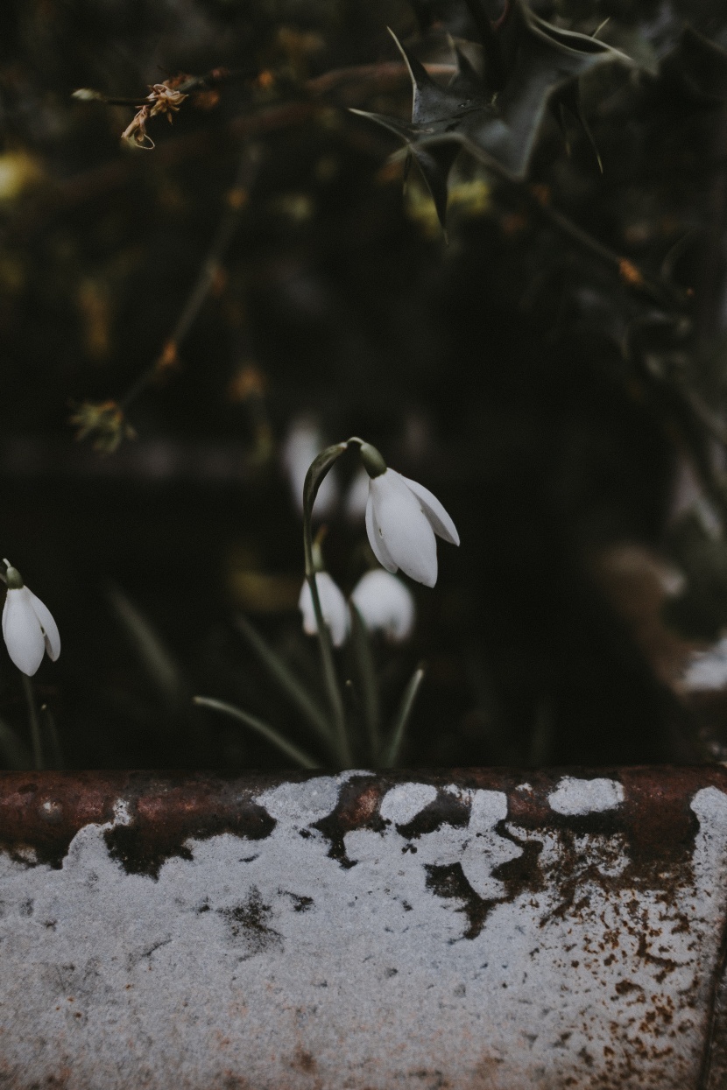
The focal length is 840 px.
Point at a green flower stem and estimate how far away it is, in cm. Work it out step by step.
Position in the image: (310, 575)
Edge pixels: (314, 460), (344, 765)
Apparent span = sqrt((344 - 314)**2 + (765 - 460)**2) = 306 px
Real span ~ 5.6 cm
Depth = focal length * real span / apparent span = 840 * 5.6 / 306 = 15.4 cm
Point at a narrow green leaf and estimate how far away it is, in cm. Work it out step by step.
Position in the image: (366, 679)
Edge pixels: (352, 603), (375, 763)
Apparent span = sqrt((375 - 352)**2 + (763 - 603)**2) = 162 px
Real span ~ 3.4 cm
Depth = focal length * real span / apparent span = 840 * 3.4 / 162 = 17.6 cm
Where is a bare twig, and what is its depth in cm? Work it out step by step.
Position in the image: (201, 278)
Edge pixels: (125, 411), (258, 150)
Apparent span = sqrt((258 - 125)**2 + (411 - 150)**2) = 293 px
Real span ~ 7.6 cm
Depth = focal length * real span / apparent span = 840 * 7.6 / 293 = 21.8 cm
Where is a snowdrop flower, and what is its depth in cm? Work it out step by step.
Position in the image: (404, 521)
Edge pixels: (365, 443), (434, 583)
Apparent span = sqrt((434 - 365)**2 + (583 - 443)**2) = 156 px
Real span ~ 2.5 cm
Depth = focal length * real span / apparent span = 840 * 2.5 / 156 = 13.5 cm
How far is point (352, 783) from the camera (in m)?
0.14
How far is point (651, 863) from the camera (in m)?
0.14
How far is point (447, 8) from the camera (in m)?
0.16
